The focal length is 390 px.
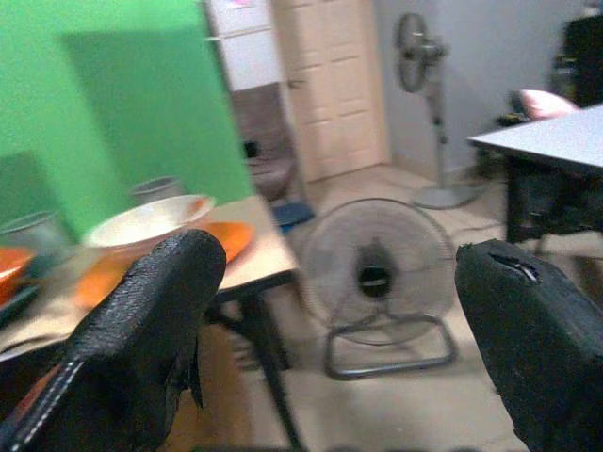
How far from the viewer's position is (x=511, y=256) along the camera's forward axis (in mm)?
81

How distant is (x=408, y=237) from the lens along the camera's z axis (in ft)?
3.33

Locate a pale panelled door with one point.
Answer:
(329, 85)

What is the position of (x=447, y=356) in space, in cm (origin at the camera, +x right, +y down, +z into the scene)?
(37.5, 33.6, 100.4)

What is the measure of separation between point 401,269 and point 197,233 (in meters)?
0.98

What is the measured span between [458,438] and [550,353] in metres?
0.88

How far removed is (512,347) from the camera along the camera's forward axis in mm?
74

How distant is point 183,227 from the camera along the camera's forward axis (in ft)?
1.52

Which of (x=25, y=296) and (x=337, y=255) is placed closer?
(x=25, y=296)

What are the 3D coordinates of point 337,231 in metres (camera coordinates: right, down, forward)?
(0.093, 0.009, 1.038)

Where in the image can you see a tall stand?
(418, 56)

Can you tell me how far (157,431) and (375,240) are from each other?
39.16 inches

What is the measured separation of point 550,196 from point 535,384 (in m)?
0.89

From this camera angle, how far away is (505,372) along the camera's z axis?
7.7 cm

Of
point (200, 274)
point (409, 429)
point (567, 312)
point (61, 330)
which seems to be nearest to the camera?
point (567, 312)

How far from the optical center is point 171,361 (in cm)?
7.2

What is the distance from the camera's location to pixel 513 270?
7.6 cm

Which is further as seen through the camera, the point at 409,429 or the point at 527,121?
the point at 527,121

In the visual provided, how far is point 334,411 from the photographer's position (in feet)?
3.09
